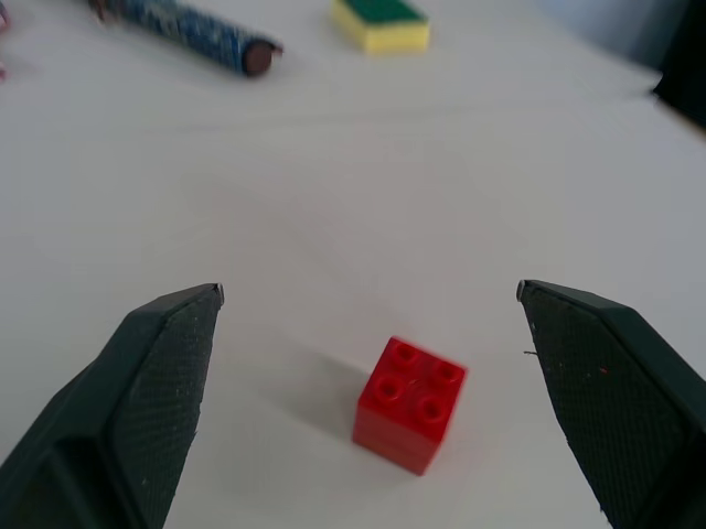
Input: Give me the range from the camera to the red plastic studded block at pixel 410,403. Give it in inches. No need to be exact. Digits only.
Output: 6
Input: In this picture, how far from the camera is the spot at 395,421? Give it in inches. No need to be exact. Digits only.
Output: 6
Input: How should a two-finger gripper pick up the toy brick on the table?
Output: Close on its opposite flat sides
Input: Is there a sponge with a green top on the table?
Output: Yes, in the background
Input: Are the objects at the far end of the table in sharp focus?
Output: No, they look blurry
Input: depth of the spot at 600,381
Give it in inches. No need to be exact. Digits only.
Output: 3
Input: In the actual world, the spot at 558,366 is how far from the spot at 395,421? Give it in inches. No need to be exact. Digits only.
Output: 3
